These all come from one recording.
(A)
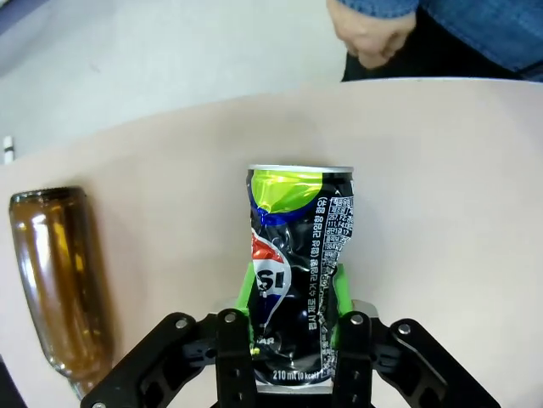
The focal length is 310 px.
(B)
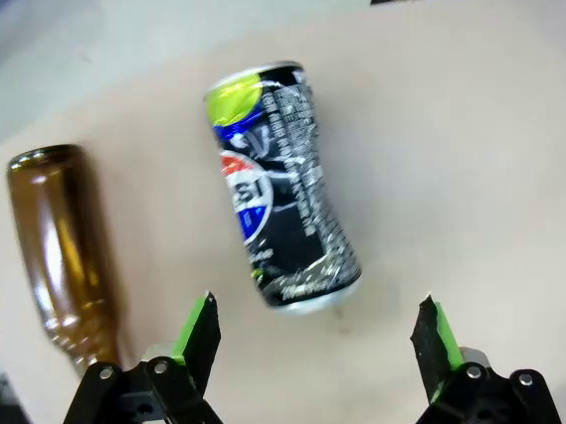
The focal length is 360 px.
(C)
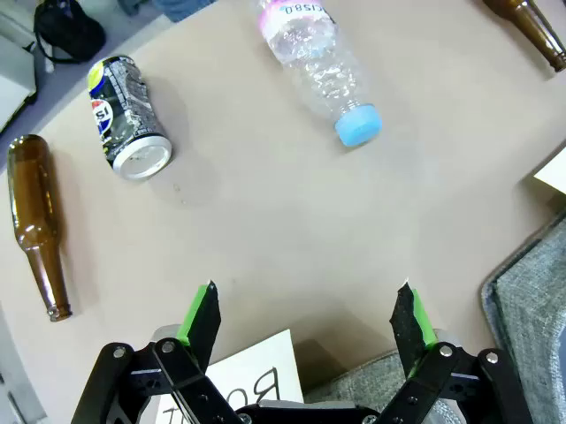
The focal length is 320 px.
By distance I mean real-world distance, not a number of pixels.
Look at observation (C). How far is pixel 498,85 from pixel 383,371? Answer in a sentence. I get 25.7 cm.
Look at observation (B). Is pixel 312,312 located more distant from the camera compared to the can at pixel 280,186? Yes
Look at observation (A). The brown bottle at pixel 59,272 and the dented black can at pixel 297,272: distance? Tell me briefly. About 13.2 cm apart.
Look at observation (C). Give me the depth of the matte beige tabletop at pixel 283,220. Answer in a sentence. The matte beige tabletop at pixel 283,220 sits about 24.5 cm away.
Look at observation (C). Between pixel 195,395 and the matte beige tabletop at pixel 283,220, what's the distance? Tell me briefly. Around 17.7 cm, point to point.
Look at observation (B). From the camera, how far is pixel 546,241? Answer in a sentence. I'd say 18.5 cm.
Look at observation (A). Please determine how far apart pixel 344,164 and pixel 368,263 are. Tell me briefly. ~6.0 cm
